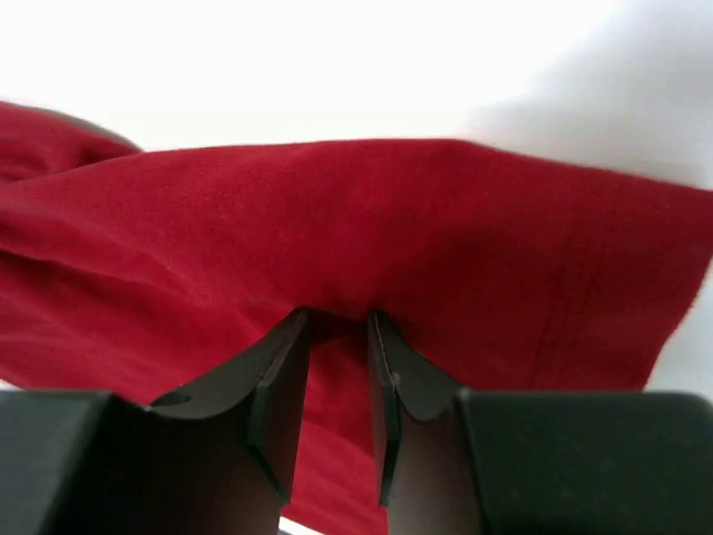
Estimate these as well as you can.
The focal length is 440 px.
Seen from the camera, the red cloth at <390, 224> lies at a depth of 4.8 inches.
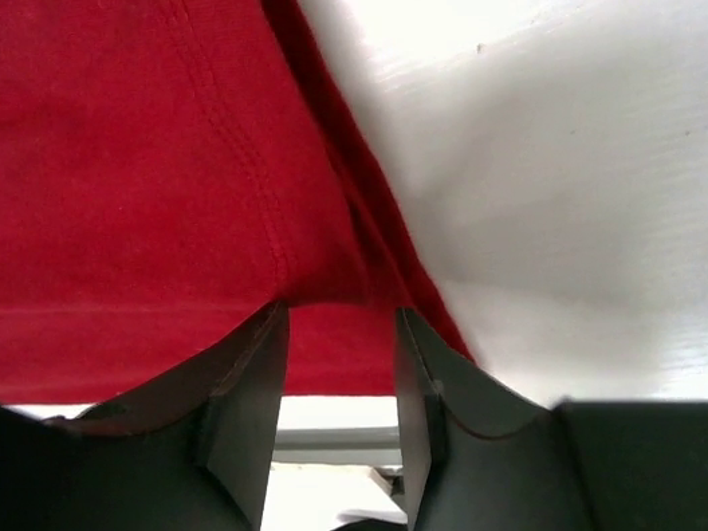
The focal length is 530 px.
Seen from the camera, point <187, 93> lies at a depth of 5.0 inches.
